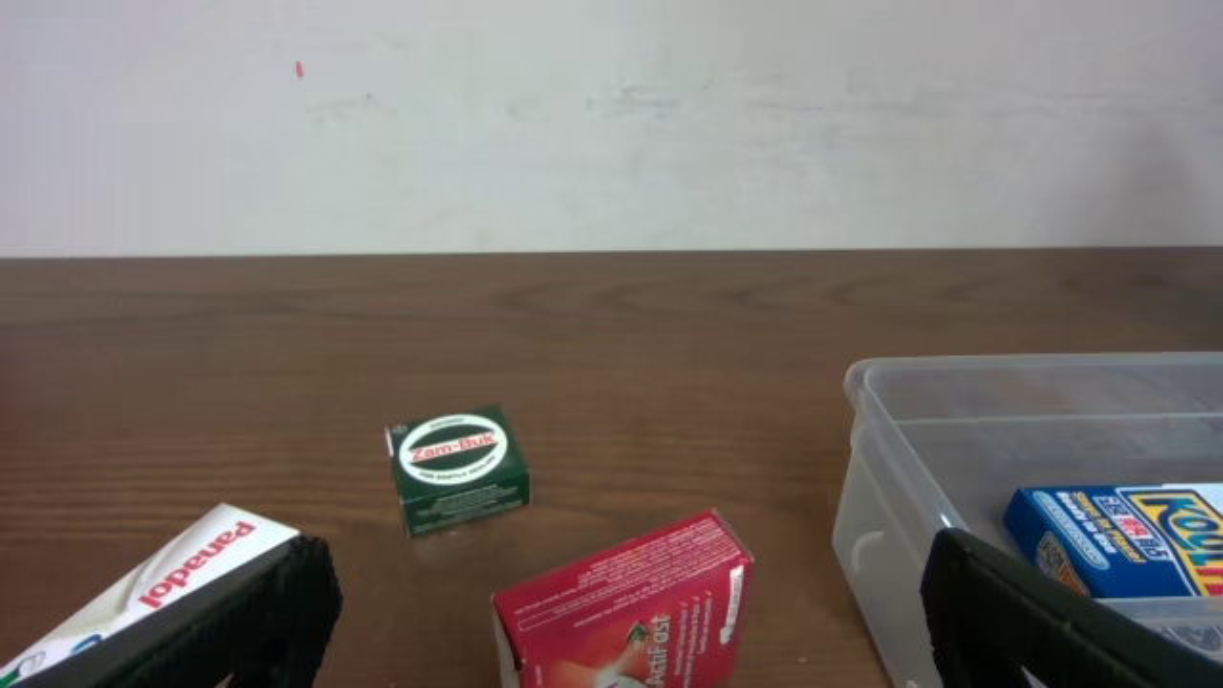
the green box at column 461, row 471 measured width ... 6.2 centimetres
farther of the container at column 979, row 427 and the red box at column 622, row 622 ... The container
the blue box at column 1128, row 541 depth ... 27.3 centimetres
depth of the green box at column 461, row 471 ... 31.3 centimetres
